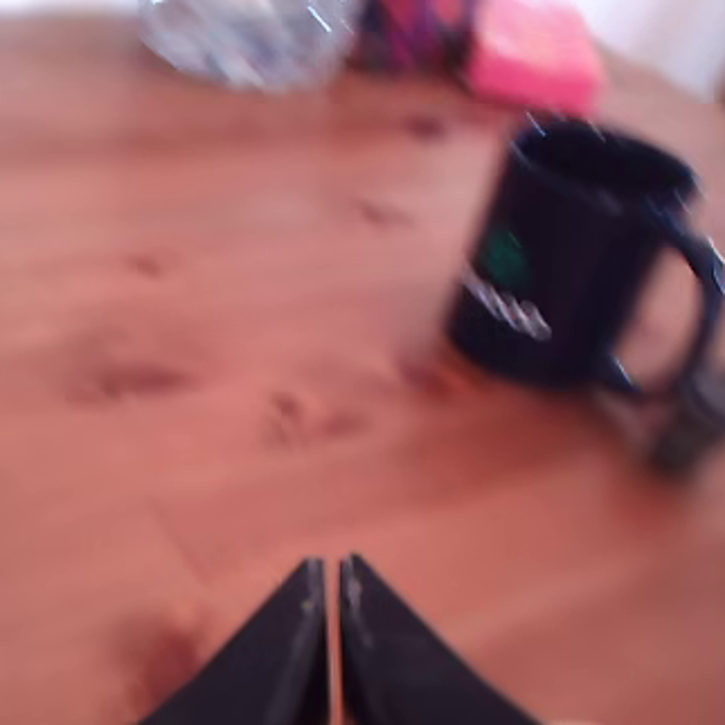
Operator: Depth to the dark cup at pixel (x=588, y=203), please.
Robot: That's 39.6 centimeters.
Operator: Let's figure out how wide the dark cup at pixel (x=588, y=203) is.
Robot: About 10.2 centimeters across.
